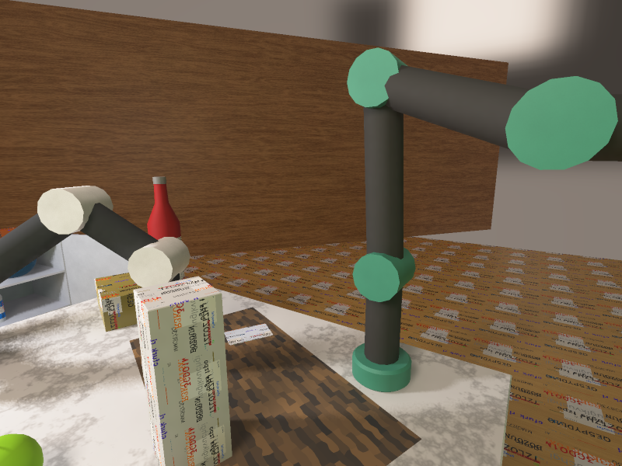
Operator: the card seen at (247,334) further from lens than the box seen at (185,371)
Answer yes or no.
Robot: yes
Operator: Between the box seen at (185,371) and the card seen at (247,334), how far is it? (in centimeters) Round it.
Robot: 33 centimeters
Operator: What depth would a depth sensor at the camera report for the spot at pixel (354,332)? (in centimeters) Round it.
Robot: 66 centimeters
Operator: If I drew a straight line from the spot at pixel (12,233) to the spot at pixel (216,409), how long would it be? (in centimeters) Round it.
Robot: 38 centimeters
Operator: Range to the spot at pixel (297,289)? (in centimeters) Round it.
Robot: 284 centimeters
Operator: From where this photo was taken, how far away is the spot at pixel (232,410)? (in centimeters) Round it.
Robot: 45 centimeters
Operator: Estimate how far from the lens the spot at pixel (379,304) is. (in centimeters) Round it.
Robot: 48 centimeters
